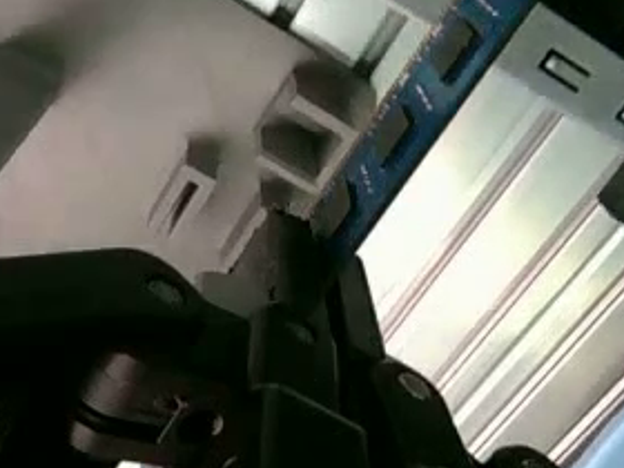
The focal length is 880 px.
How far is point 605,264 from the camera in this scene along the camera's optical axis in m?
0.41

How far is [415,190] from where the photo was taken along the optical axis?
396mm

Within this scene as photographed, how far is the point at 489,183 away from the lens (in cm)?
39.6

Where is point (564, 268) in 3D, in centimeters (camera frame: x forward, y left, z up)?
(41.6, -11.5, -1.7)

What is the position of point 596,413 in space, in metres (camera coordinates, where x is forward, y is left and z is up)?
(0.451, -0.143, -0.091)

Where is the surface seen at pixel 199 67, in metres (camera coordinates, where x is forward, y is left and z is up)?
(0.365, 0.046, 0.066)

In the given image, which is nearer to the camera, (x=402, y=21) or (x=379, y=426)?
(x=379, y=426)

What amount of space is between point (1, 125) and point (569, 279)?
0.26 m

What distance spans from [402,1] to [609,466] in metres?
0.30

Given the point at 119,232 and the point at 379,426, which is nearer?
the point at 379,426

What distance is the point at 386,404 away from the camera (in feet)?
0.39

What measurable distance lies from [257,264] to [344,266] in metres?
0.01

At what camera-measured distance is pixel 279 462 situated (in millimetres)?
86

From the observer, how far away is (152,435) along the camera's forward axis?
0.11m

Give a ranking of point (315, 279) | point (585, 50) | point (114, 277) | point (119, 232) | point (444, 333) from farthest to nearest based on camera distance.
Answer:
point (444, 333)
point (119, 232)
point (585, 50)
point (315, 279)
point (114, 277)

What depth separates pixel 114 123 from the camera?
37.2cm

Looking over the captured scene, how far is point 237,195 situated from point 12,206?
100mm

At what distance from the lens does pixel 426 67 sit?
0.511 feet

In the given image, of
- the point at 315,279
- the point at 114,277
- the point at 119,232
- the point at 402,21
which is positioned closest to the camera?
the point at 114,277

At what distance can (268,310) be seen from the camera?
12.6 cm

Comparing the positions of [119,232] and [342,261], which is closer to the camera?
[342,261]

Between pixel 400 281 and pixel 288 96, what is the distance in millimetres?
109

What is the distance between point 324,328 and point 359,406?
13 millimetres
